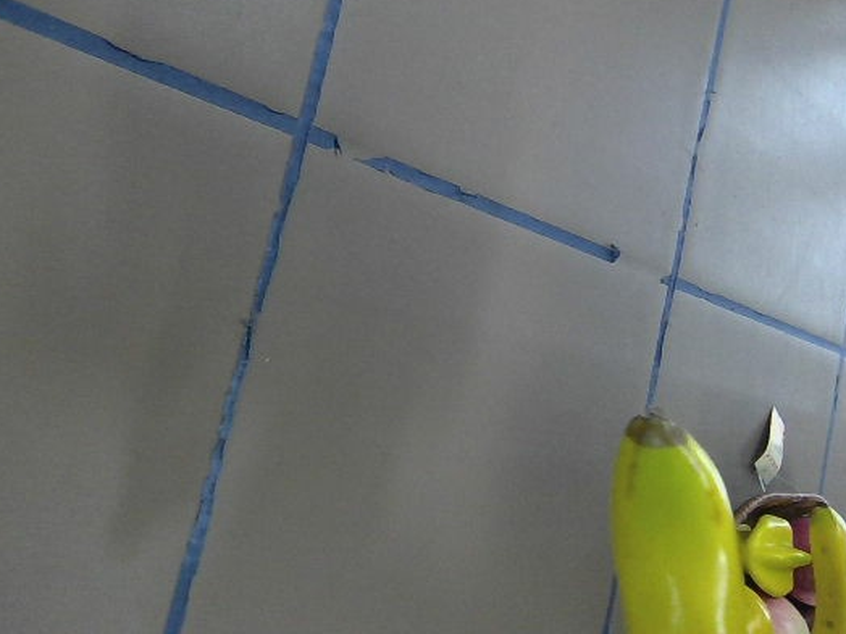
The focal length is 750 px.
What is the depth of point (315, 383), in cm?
42.7
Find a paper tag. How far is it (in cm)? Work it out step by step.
Position in the image: (769, 463)
Edge pixels: (761, 484), (782, 420)
Size in the image = √((782 - 761)² + (484 - 420)²) = 67 px
Real size ≈ 7.3 cm
Distance = focal length × real size / size in the image = 750 × 7.3 / 67 = 81.7 cm
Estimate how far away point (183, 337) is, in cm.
37.6
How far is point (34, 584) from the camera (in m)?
0.337
